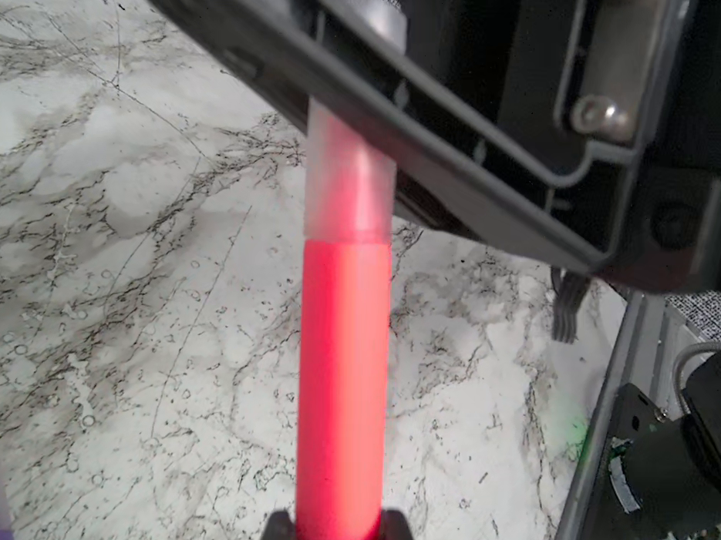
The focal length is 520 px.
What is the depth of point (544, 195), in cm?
8.5
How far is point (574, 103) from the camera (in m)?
0.090
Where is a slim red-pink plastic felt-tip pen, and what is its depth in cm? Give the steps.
Location: (341, 371)
Edges: (298, 398), (385, 401)
Apparent size = √((385 − 298)² + (401 − 398)²) = 87 px
Real size ≈ 1.5 cm
Depth = focal length × real size ÷ apparent size = 520 × 1.5 ÷ 87 = 9.0 cm
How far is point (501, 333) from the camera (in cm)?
43.2
